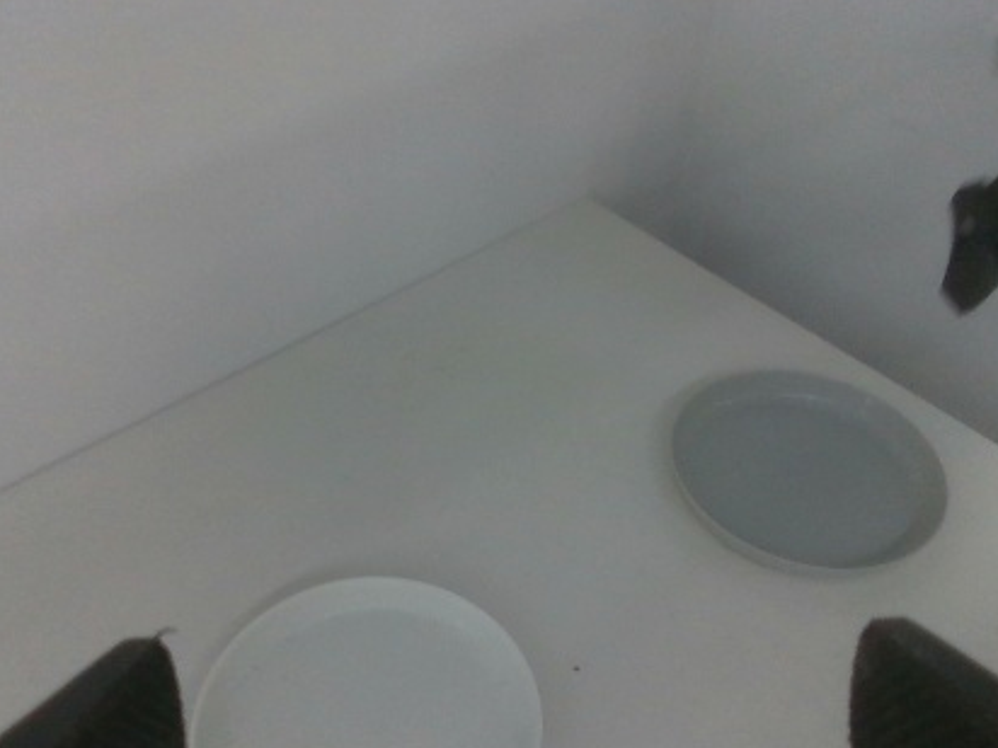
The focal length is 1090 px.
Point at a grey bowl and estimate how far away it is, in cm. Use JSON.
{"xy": [807, 468], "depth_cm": 75.4}
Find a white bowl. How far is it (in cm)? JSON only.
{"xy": [364, 715], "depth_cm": 61.5}
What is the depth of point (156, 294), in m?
0.718
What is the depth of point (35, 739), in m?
0.093
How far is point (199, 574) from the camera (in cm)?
68.3
